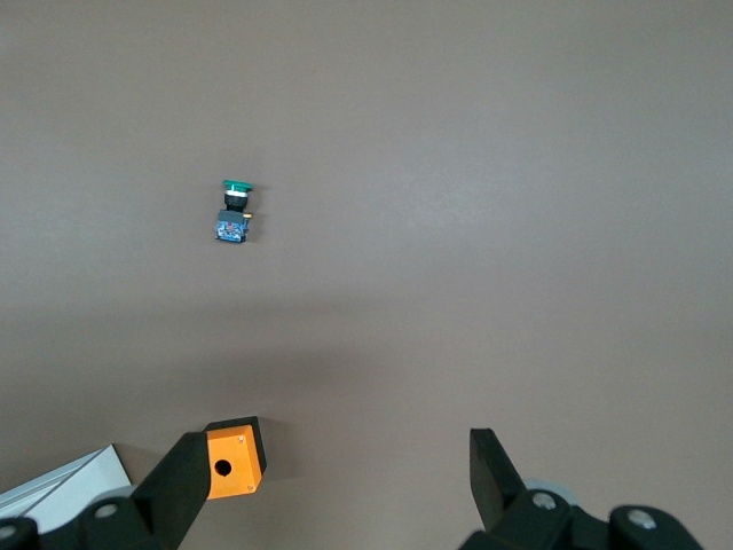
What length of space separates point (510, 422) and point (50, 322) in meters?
0.655

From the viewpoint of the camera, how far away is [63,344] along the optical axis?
61.3 cm

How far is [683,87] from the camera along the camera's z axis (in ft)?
1.870

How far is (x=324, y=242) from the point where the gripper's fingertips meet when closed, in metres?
0.448

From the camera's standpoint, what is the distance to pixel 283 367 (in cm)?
61.3

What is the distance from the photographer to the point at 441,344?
1.993ft

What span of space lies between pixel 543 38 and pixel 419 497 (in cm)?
64.5

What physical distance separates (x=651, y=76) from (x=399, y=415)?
560 mm

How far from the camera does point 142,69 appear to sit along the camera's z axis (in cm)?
57.7

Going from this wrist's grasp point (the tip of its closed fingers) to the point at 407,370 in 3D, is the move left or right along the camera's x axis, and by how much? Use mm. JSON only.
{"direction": "right", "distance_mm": 63}

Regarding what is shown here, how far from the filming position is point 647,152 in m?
0.579

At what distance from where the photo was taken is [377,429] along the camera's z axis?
0.621m

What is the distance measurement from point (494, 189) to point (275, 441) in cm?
46.0

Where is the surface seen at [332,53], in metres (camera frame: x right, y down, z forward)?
(-0.048, -0.290, 0.572)

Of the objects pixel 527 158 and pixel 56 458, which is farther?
pixel 56 458

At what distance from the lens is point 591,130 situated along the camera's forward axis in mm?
577

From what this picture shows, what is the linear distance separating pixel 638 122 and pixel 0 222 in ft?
2.838

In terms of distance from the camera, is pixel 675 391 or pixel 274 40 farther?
pixel 675 391

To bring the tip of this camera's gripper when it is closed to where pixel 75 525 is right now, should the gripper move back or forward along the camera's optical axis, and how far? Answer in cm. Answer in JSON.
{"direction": "back", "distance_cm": 6.1}

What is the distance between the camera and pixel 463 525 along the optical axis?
0.634m

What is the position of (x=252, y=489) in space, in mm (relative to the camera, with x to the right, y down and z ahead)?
(-150, 274, 567)

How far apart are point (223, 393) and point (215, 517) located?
18.7 cm

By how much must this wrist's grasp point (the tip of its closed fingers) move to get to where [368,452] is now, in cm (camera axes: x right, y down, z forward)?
(0.9, 18.8, 46.1)

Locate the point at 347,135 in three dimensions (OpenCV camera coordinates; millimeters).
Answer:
(-29, -185, 582)

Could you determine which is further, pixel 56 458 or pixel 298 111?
pixel 56 458
